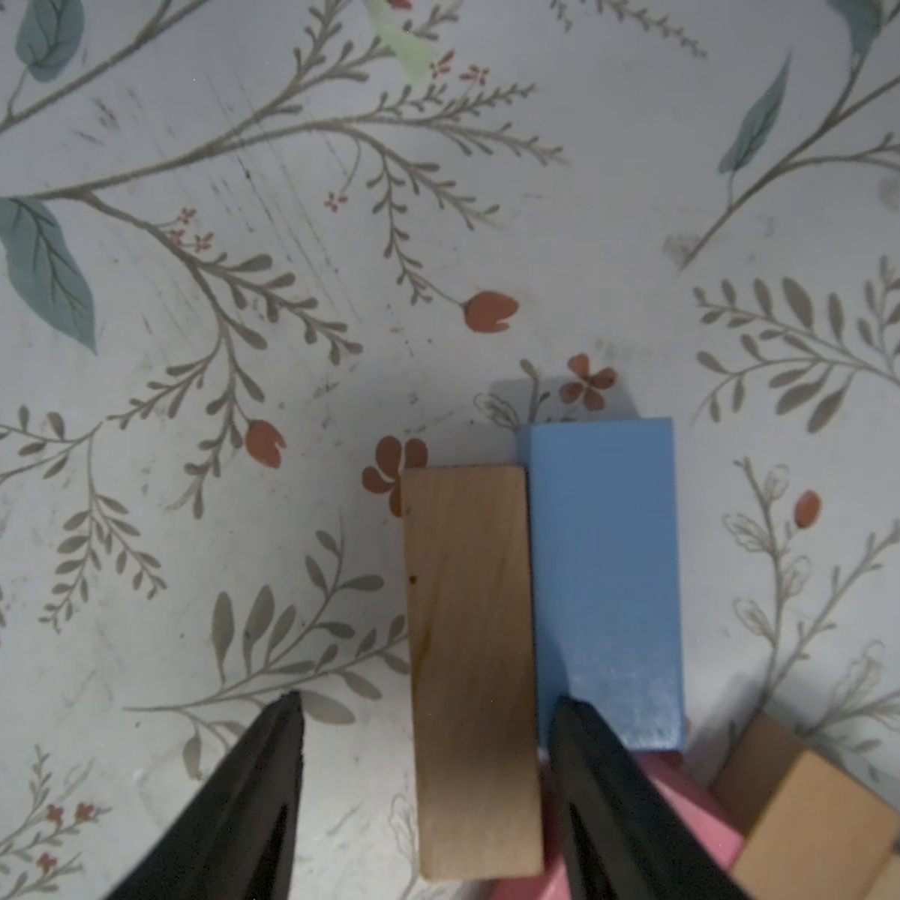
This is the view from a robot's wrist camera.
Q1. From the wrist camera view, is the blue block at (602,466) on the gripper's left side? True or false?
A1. false

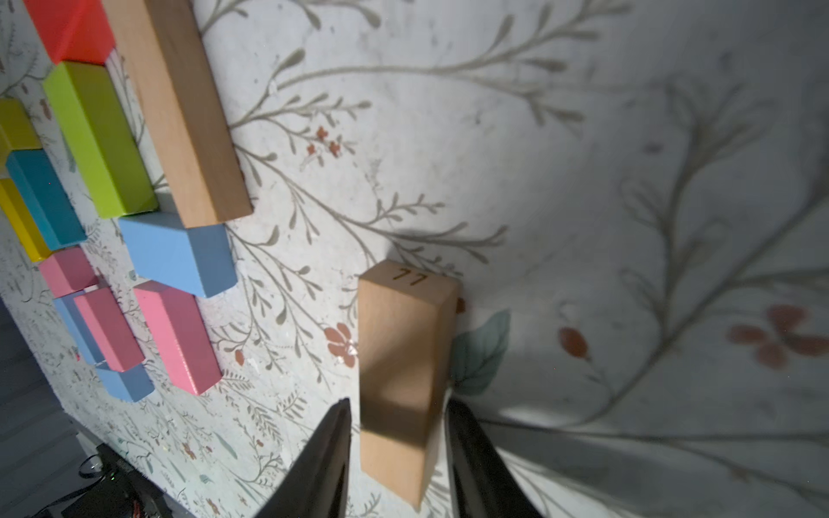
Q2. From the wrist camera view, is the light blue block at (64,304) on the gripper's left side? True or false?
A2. true

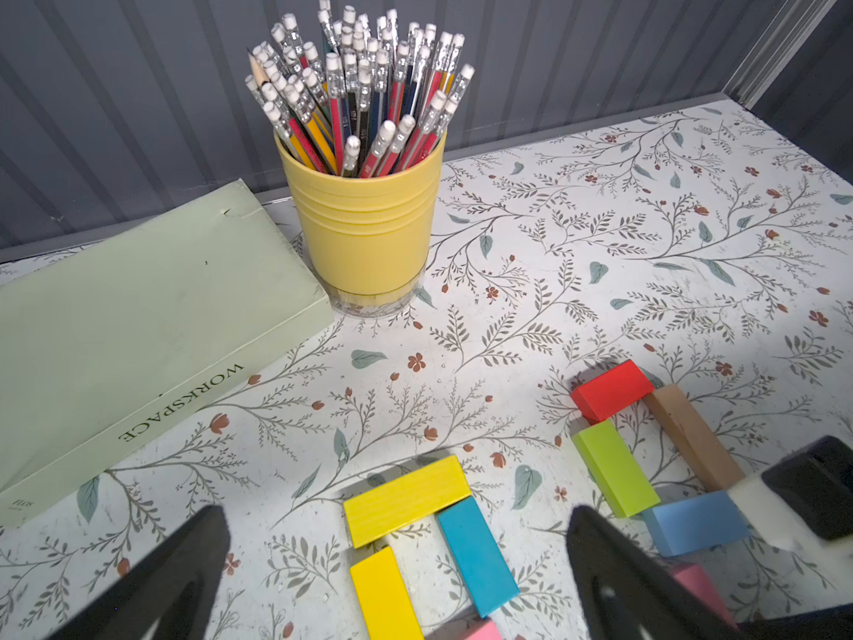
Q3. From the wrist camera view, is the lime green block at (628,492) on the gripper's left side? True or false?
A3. false

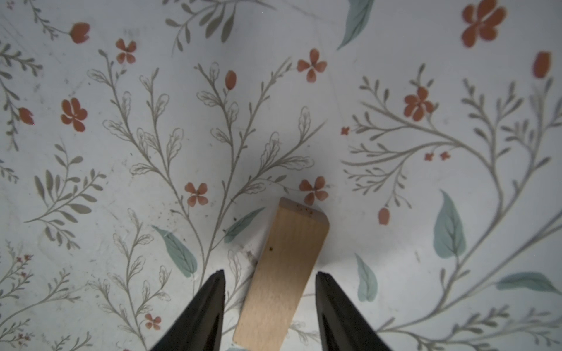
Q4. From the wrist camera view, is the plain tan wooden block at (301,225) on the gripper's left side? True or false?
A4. false

